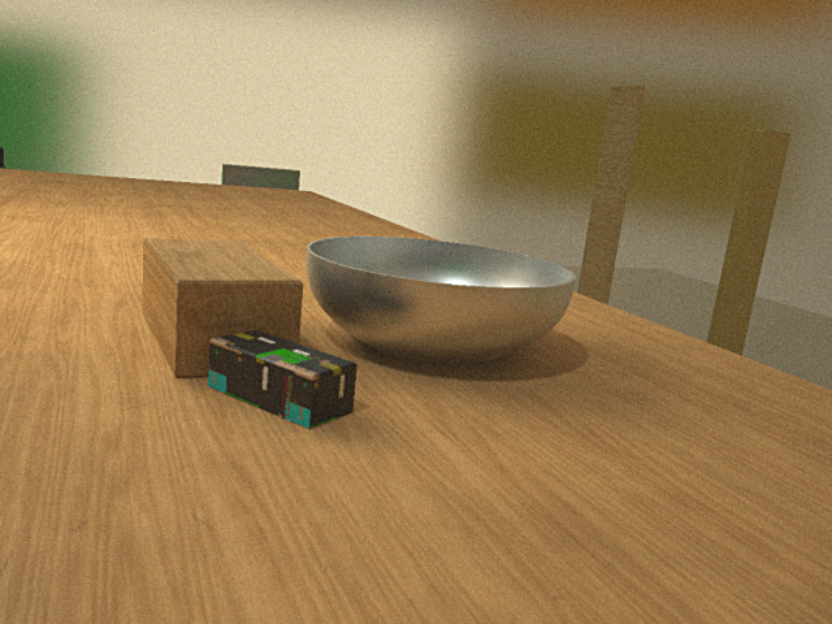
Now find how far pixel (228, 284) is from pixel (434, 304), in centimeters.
About 9.1 centimetres.

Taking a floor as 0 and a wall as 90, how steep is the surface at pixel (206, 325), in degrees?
About 90 degrees.

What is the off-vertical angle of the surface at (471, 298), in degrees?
About 2 degrees.

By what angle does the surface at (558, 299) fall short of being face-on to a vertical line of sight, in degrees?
About 85 degrees.

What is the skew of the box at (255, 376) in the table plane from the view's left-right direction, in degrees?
About 35 degrees.

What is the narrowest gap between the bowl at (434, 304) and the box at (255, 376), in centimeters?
About 4.1 centimetres.

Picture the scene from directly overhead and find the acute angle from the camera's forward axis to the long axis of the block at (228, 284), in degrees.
About 29 degrees.

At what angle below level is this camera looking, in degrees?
About 13 degrees.

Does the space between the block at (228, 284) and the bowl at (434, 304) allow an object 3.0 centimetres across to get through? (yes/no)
No.

